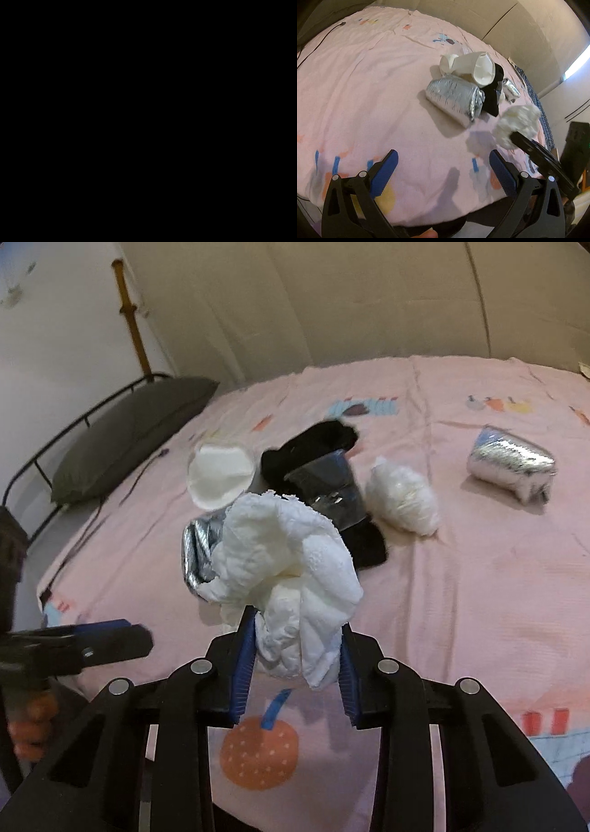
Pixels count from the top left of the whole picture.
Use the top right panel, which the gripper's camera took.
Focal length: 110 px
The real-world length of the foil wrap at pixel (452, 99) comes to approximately 8.2cm.
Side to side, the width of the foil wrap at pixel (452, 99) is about 5.6cm.
